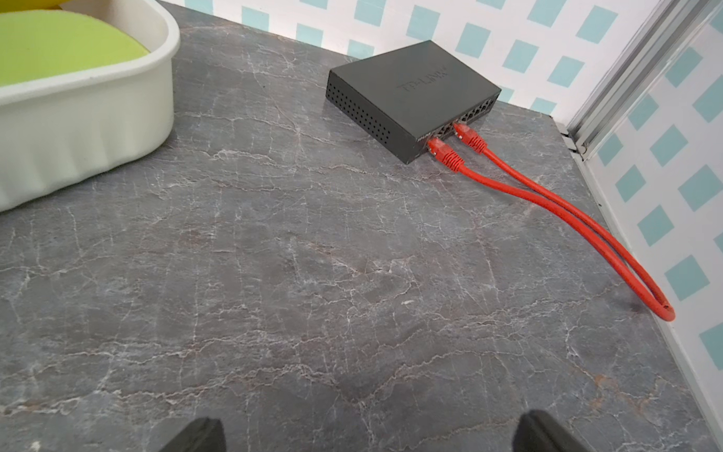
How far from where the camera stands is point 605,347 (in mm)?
231

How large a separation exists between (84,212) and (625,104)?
0.532 metres

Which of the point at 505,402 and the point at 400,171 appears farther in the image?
the point at 400,171

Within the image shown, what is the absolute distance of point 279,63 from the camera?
0.348 m

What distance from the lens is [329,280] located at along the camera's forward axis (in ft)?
0.692

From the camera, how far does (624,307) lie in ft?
0.852

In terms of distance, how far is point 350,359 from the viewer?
0.183 meters

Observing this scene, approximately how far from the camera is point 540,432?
0.275ft

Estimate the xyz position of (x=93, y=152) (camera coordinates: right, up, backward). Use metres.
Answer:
(-0.147, 0.037, -0.198)

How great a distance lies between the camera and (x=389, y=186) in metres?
0.275

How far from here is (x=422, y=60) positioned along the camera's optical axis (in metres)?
0.376

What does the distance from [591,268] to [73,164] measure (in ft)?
1.165

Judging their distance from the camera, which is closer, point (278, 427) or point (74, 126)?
point (278, 427)

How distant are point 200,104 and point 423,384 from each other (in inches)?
9.77

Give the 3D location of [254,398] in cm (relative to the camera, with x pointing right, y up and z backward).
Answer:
(-5.0, -7.5, -16.1)

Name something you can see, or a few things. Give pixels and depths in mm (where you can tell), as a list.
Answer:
- red cable (554, 205)
- green shovel blade (31, 48): 189 mm

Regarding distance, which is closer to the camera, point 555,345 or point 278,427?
point 278,427

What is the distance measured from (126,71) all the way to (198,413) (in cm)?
15.8
